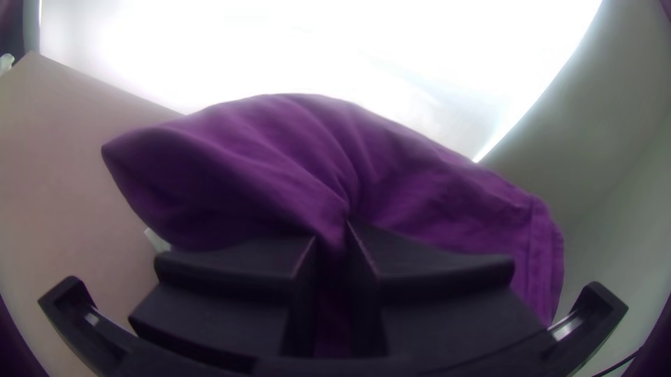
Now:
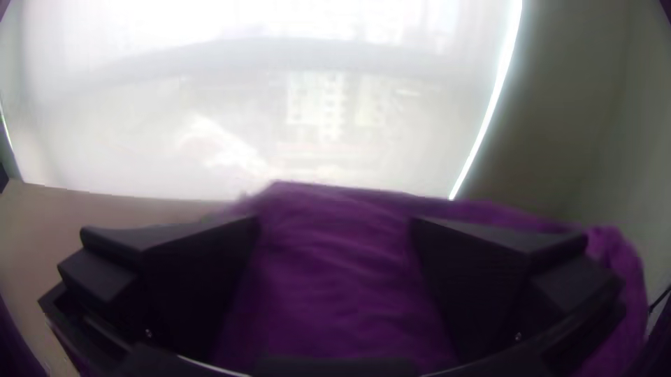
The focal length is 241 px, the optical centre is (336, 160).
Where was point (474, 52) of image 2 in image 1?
[493, 94]
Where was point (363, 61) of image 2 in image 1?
[396, 62]
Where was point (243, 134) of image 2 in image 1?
[269, 80]
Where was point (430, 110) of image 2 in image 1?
[434, 125]
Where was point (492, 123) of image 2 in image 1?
[483, 159]
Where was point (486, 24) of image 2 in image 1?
[514, 76]
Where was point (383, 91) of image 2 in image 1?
[401, 93]
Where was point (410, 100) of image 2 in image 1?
[421, 110]
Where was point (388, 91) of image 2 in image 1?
[406, 95]
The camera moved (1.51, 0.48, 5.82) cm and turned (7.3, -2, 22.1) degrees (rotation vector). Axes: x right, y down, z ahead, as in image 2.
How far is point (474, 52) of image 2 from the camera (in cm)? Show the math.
In image 1: (493, 94)
Lens distortion: too large to triangulate
Depth by eye ≈ 40.9 cm
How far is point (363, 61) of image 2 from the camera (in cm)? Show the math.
In image 1: (396, 62)
Lens distortion: too large to triangulate
Depth by eye ≈ 41.9 cm
